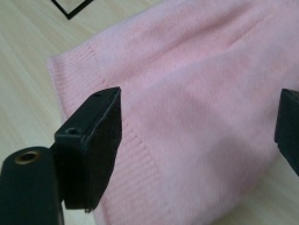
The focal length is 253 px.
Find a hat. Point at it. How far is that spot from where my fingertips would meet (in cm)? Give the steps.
Where the fingertips would meet: pixel (193, 104), depth ≈ 11.2 cm
Hat: pixel (201, 90), depth ≈ 17.6 cm
Forward = object depth - fingertip depth = 17.6 - 11.2 = 6.4 cm
Right of the fingertips ≈ 1.1 cm
Down from the fingertips ≈ -0.5 cm
Distance = √(forward² + right² + down²) = √(6.4² + 1.1² + (-0.5)²) = 6.5 cm
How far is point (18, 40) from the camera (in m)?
0.302
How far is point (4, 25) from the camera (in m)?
0.322
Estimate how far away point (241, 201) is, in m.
0.171
